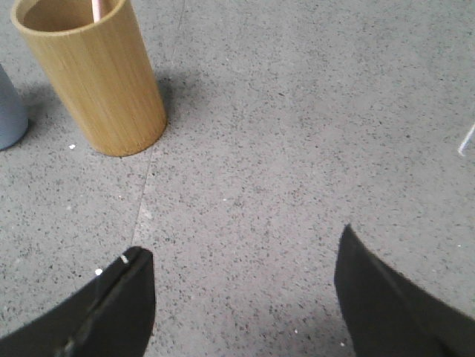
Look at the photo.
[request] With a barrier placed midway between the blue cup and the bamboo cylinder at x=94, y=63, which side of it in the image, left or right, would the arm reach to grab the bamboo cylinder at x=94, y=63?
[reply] right
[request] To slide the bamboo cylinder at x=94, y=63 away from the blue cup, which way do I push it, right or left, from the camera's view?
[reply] right
